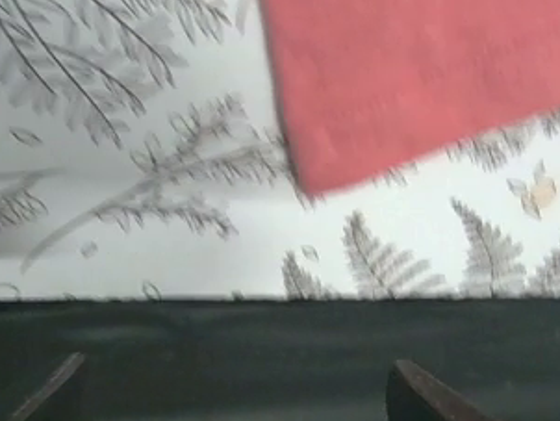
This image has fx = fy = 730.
[request] How far is point (455, 10) from where the picture was taken?
[reply] 15.9 cm.
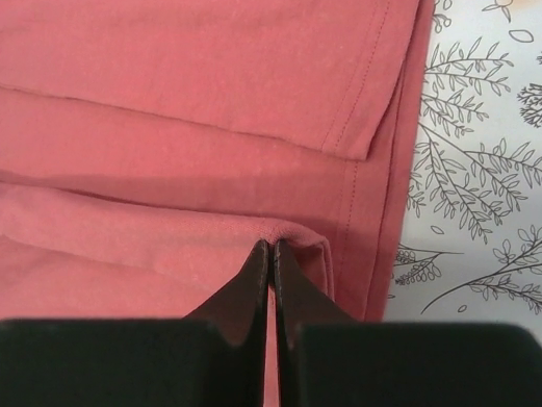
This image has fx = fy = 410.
[request] How far is point (143, 70) from where the picture was taken?
[reply] 23.6 cm.
